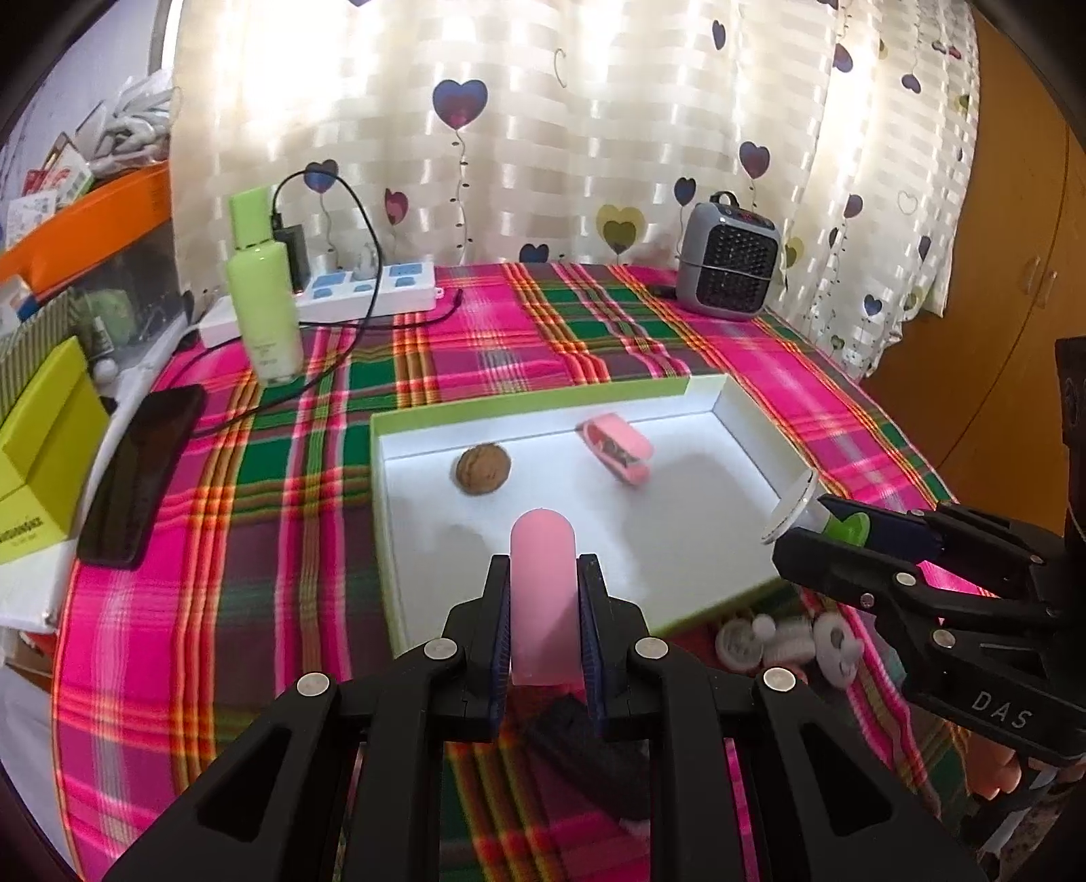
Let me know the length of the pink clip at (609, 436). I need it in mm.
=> 46 mm, roughly.
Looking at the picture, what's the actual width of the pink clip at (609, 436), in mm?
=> I'd estimate 27 mm.
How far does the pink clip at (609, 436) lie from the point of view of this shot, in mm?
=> Roughly 236 mm.
